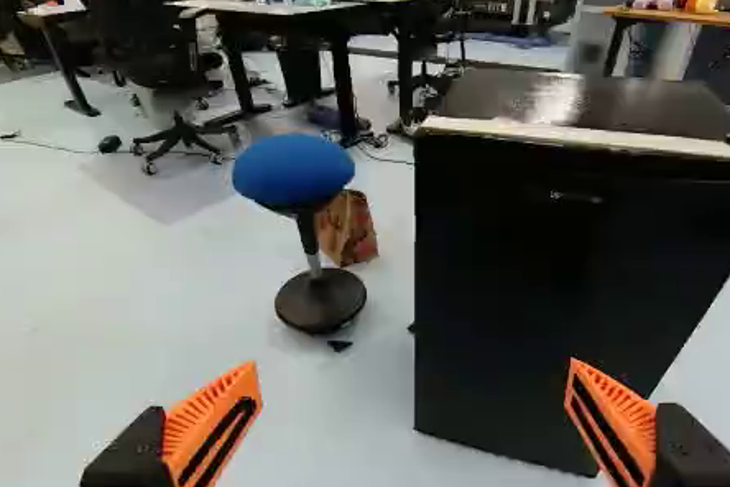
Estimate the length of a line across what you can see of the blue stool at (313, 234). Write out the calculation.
Physical span ≈ 57.6 cm
Edges: (280, 135), (343, 323)
Span in the image = √((343 − 280)² + (323 − 135)²) = 198 px
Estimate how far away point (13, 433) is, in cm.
102.8
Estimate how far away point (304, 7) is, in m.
1.715
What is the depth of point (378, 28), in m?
2.090
